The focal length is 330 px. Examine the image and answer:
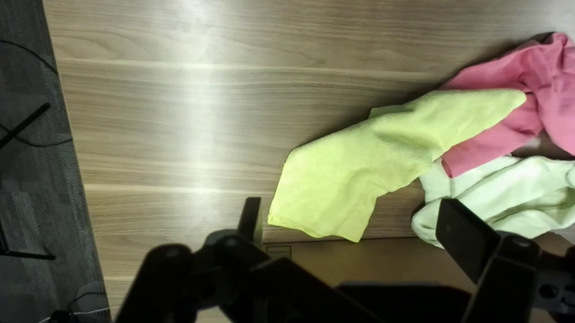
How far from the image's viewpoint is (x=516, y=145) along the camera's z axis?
42.1 cm

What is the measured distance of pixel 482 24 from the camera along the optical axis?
397 millimetres

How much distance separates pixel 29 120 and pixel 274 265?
1395mm

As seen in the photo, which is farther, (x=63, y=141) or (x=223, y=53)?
(x=63, y=141)

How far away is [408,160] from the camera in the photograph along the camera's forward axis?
39.3 centimetres

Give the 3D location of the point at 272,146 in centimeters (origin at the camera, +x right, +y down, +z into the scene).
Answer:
(-2.2, -2.4, 45.1)

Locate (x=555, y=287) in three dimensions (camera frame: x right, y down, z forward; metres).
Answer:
(0.090, 0.042, 0.111)

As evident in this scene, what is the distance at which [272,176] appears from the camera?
468 millimetres

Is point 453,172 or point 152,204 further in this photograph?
point 152,204

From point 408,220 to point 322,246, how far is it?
137 mm

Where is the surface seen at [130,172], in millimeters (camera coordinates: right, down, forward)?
(-221, 13, 459)

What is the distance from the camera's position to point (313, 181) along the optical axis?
18.07 inches

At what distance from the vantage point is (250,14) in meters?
0.39

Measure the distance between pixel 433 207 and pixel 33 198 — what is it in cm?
149.1

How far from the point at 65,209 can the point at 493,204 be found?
4.876 ft

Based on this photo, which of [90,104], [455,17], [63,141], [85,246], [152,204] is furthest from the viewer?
[85,246]

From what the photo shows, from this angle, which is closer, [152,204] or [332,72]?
[332,72]

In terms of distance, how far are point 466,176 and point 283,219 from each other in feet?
0.86

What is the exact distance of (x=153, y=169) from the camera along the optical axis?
45.9cm

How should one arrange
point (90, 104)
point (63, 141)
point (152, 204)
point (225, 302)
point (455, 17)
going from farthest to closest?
1. point (63, 141)
2. point (152, 204)
3. point (90, 104)
4. point (455, 17)
5. point (225, 302)

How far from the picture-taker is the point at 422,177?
46.3cm

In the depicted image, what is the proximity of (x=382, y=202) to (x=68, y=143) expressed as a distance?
121.7 cm

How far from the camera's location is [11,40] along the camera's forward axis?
1082 mm
